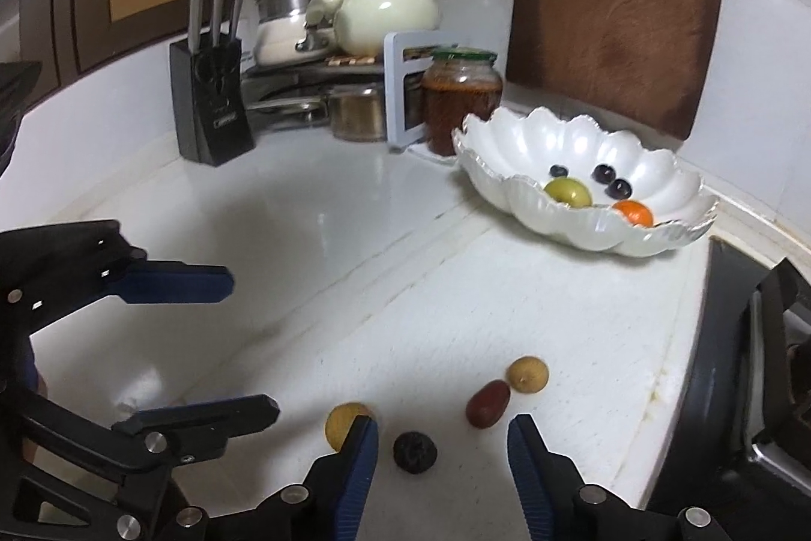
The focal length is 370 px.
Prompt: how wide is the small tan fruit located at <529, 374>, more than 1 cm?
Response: Yes

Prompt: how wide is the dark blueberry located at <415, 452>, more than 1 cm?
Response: Yes

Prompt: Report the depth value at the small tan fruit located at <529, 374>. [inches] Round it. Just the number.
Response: 8

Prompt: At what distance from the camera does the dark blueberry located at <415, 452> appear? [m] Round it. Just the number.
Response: 0.17

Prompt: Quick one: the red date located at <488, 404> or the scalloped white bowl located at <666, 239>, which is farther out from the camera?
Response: scalloped white bowl

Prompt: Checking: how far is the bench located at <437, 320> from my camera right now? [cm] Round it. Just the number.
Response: 25

